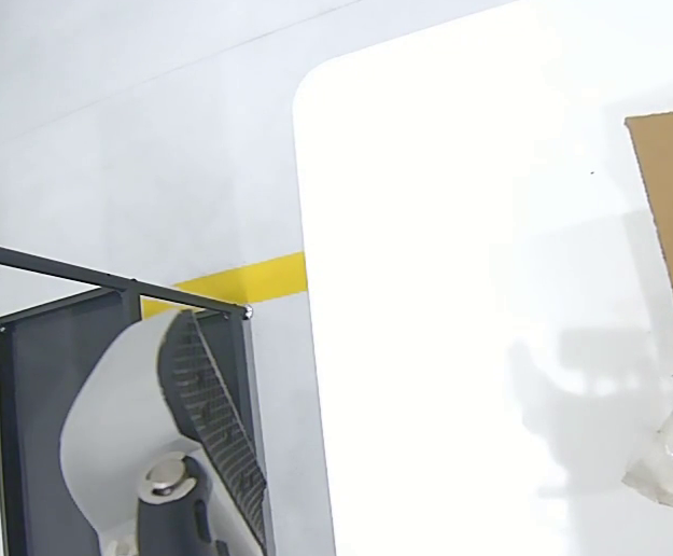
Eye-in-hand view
The scene depth at the bench at <472, 193> is 0.48 m.
The distance from the camera to the spot at pixel <451, 435> is 0.44 m.
The scene depth at the spot at pixel <442, 498> is 0.43 m.
The spot at pixel <222, 9> is farther from the camera than the spot at pixel <4, 538> by 0.52 m.
